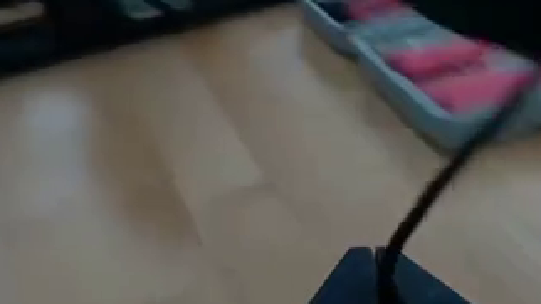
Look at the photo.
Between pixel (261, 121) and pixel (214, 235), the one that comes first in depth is pixel (214, 235).
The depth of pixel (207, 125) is 340mm.
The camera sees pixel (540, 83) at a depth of 276mm.
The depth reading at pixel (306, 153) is 299mm.
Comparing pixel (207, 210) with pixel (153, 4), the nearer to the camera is pixel (207, 210).
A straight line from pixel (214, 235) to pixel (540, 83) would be 185mm long.
